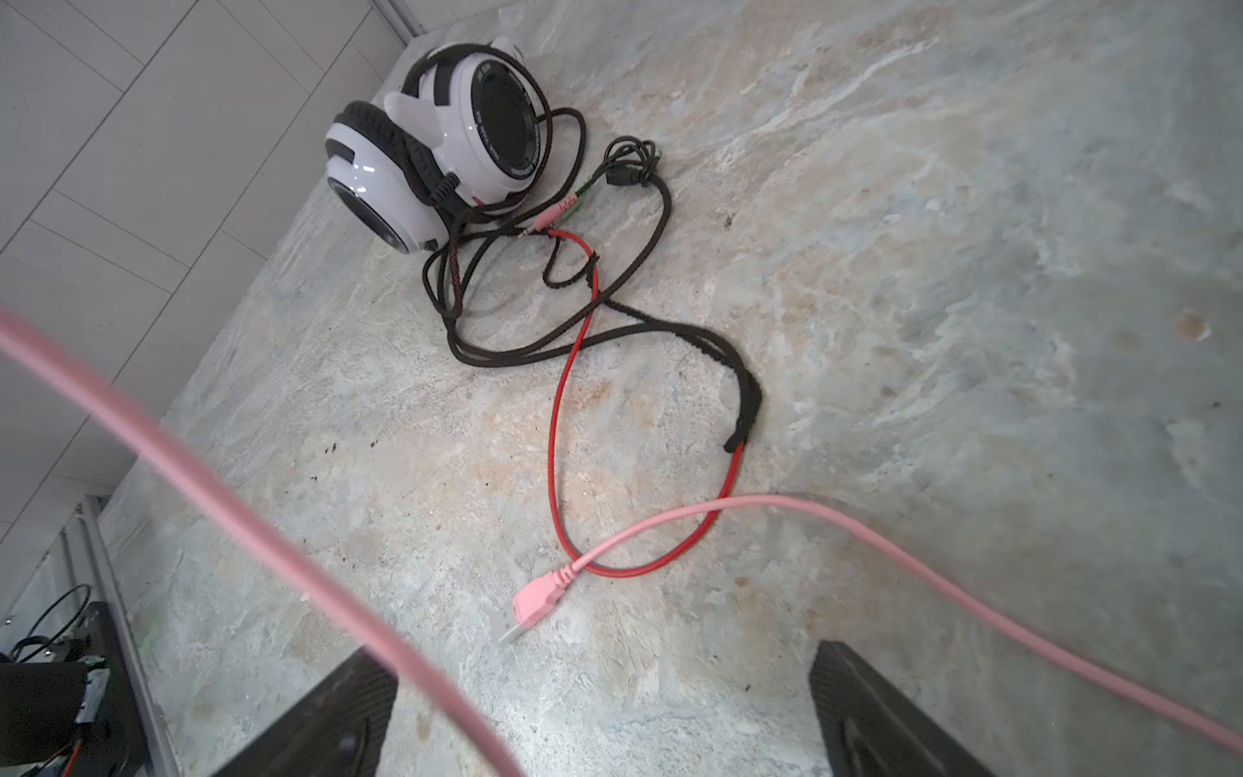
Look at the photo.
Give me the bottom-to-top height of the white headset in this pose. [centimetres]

about 10.1 centimeters

